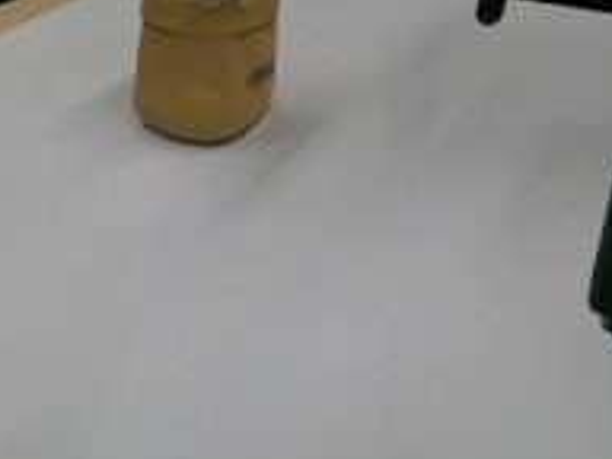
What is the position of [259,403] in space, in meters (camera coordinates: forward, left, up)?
(0.234, 0.016, -0.057)

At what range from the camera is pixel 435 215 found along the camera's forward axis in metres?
0.327

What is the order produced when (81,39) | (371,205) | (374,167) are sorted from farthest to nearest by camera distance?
(81,39) → (374,167) → (371,205)

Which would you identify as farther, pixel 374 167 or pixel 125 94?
pixel 125 94

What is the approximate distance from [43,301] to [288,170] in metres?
0.140

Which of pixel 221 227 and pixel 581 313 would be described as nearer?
pixel 581 313

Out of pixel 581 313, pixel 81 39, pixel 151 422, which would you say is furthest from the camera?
pixel 81 39

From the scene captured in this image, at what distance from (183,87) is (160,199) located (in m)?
0.062

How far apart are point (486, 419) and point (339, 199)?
0.126m

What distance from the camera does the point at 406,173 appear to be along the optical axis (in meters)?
0.353

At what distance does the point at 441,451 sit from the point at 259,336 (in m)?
0.072

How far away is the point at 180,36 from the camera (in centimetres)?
32.7

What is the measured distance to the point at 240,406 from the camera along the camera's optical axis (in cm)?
23.1

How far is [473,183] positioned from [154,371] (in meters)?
0.188

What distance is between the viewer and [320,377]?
0.245 m

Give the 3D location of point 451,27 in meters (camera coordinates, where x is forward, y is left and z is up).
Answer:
(0.519, -0.105, 0.150)

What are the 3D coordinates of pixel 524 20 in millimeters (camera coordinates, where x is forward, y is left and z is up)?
(539, -163, 159)

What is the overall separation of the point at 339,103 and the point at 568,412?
221 millimetres

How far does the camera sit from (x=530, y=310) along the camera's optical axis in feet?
0.928

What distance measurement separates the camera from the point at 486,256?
0.306 meters

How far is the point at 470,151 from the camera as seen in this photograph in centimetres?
37.6

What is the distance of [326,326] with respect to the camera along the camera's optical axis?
0.264 m

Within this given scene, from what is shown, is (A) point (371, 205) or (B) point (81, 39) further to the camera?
(B) point (81, 39)
